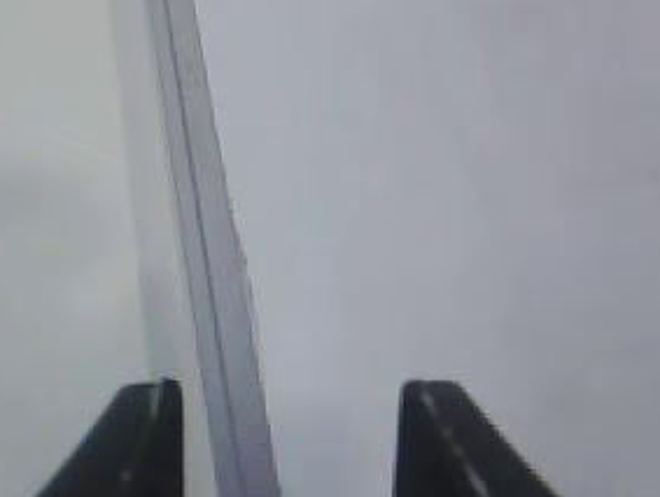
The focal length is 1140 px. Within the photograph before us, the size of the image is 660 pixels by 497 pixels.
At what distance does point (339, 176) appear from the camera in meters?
0.394

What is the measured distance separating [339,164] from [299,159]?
14mm

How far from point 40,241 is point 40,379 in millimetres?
53

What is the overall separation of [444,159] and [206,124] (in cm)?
8.6

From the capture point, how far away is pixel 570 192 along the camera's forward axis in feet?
1.276

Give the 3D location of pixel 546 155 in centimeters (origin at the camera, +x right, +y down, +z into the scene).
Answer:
(7.4, -3.2, 39.8)

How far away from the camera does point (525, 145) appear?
400 mm

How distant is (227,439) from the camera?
343 mm

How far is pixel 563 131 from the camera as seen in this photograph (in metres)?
0.404

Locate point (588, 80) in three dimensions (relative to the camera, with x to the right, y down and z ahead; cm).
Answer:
(9.3, -6.1, 41.7)

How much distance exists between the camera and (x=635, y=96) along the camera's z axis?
412 mm

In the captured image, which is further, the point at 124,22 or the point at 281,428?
the point at 124,22

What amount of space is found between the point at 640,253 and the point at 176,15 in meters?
0.196

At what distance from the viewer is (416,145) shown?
0.401m

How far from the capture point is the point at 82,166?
40.6 cm

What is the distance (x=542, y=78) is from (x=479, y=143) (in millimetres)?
39

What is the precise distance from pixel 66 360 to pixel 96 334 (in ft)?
0.041

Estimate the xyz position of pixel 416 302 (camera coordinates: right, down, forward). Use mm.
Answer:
(27, 17, 366)

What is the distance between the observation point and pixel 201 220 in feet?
1.273

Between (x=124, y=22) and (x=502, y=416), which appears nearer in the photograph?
(x=502, y=416)
